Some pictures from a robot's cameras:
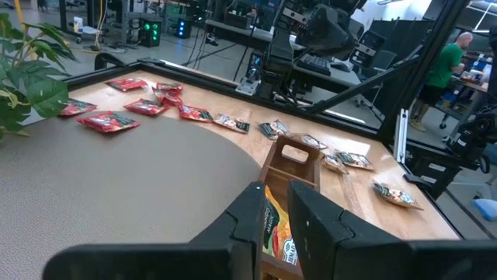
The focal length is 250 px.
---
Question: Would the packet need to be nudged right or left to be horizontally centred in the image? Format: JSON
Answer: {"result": "right"}

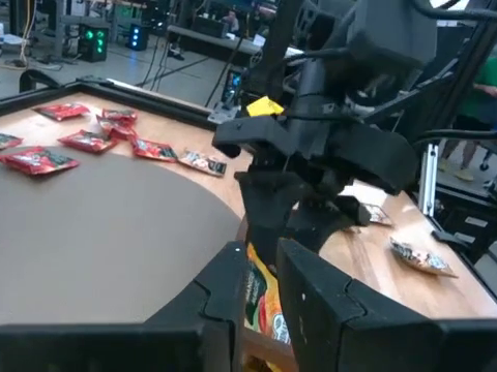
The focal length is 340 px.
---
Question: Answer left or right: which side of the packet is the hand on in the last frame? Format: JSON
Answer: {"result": "right"}

